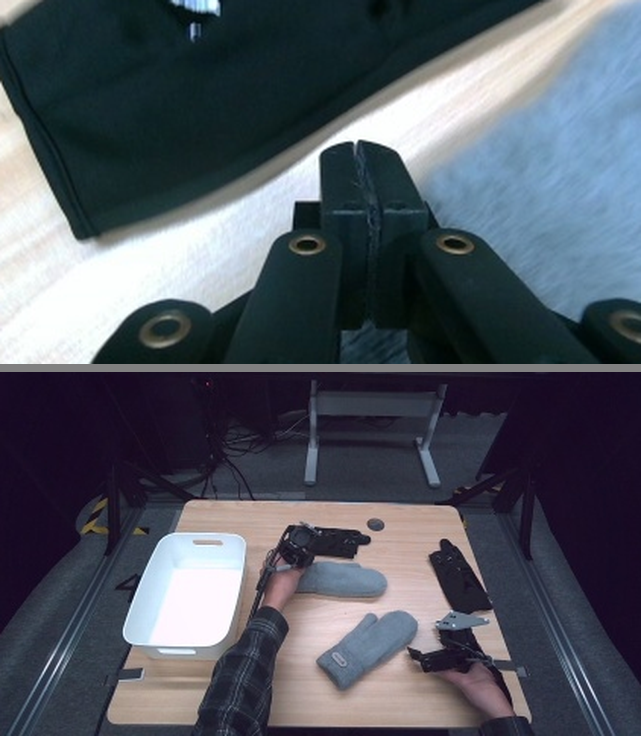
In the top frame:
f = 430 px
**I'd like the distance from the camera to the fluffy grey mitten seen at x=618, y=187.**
13.0 centimetres.

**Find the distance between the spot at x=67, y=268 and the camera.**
13.2 centimetres.

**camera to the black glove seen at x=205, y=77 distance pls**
12.9 centimetres.

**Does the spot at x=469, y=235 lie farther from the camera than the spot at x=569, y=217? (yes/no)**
No.

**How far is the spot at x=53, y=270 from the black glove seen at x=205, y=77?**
7.5 centimetres.

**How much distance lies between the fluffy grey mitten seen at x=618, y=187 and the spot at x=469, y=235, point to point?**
8.0 centimetres.

